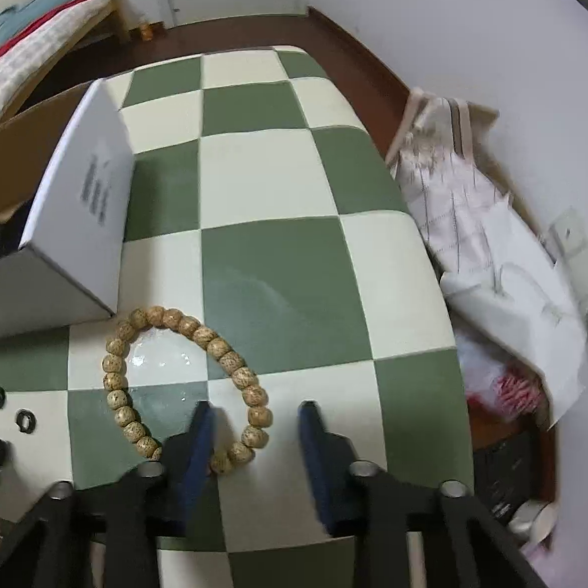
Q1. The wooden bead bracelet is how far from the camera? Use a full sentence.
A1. The wooden bead bracelet has a depth from the camera of 12.2 cm.

